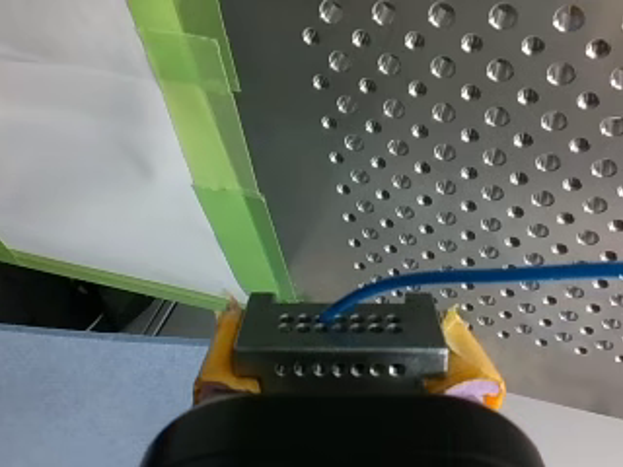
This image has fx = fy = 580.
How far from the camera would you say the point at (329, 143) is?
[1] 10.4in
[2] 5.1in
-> [1] 10.4in
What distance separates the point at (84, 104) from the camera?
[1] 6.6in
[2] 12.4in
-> [2] 12.4in
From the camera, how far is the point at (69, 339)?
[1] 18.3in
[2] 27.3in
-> [1] 18.3in
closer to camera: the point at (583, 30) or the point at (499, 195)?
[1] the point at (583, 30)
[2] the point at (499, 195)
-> [1] the point at (583, 30)
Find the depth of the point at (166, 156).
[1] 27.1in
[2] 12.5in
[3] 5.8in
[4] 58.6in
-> [2] 12.5in
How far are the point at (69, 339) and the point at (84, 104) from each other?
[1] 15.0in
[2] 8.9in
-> [2] 8.9in
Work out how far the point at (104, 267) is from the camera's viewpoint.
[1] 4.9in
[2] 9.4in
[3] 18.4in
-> [3] 18.4in
